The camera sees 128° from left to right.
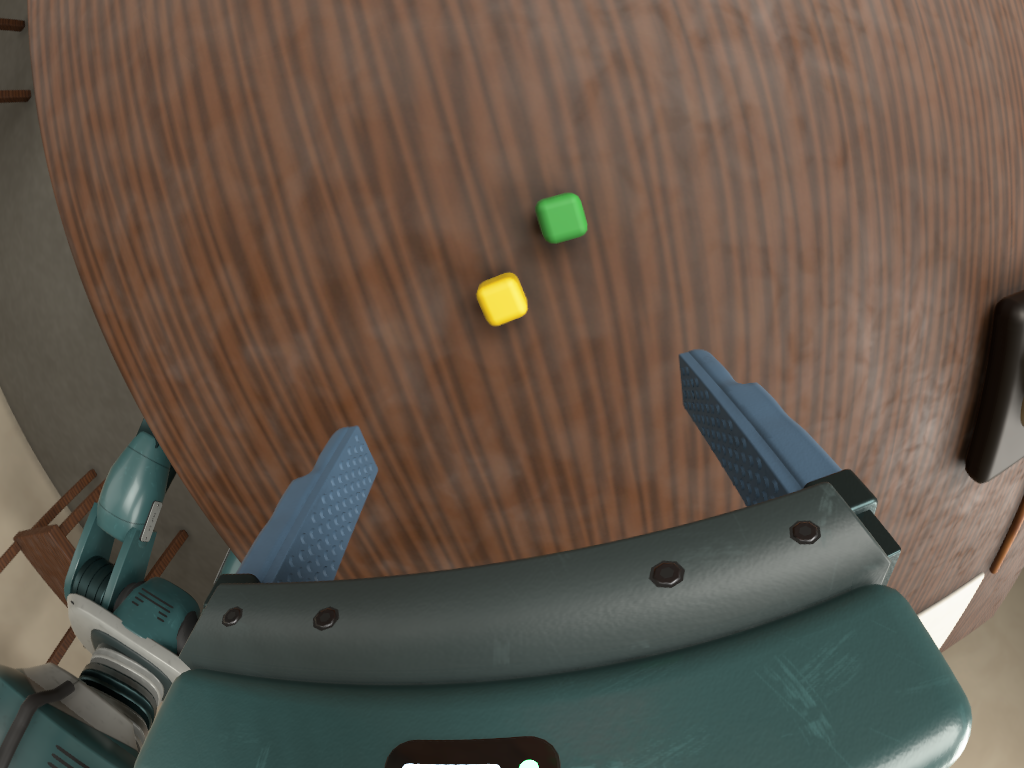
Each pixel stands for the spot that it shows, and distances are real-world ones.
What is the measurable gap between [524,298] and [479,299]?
2.6 centimetres

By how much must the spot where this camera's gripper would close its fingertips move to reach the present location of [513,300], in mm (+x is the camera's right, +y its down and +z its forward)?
(-2, -59, 108)

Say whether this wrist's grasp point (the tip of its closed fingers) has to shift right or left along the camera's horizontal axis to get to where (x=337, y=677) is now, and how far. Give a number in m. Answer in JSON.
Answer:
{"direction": "left", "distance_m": 0.026}

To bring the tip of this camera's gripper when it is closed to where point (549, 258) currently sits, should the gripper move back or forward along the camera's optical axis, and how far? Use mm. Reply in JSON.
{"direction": "forward", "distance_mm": 120}

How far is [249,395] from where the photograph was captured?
12.39 inches

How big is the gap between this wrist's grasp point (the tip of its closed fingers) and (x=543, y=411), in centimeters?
16.7

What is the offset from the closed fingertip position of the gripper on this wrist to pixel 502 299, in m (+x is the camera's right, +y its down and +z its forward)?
(-0.008, -0.059, 0.107)

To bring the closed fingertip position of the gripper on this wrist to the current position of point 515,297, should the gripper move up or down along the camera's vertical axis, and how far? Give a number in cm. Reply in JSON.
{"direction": "up", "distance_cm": 6.0}

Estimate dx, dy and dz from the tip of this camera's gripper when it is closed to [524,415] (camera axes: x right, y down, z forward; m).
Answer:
(0.006, 0.011, 0.167)

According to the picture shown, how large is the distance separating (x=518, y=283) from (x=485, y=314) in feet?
0.09

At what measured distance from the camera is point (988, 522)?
1.313ft

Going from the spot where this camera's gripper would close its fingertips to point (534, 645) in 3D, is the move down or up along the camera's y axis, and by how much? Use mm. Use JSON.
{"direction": "down", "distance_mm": 21}

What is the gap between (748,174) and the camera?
24.5 centimetres

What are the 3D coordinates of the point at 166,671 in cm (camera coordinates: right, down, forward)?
(-50.6, 42.1, 44.2)

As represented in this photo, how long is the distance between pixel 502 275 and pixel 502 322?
2.8 cm

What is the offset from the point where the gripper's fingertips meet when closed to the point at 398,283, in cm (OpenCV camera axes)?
(-7.4, -7.4, 12.7)

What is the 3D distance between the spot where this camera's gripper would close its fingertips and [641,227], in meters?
0.17

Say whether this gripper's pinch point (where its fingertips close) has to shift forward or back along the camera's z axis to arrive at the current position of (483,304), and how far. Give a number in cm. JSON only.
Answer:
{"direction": "forward", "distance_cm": 10.9}

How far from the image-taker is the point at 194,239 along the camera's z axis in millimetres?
262

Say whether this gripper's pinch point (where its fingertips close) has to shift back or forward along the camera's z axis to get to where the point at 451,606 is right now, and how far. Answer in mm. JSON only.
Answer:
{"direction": "back", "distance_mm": 94}
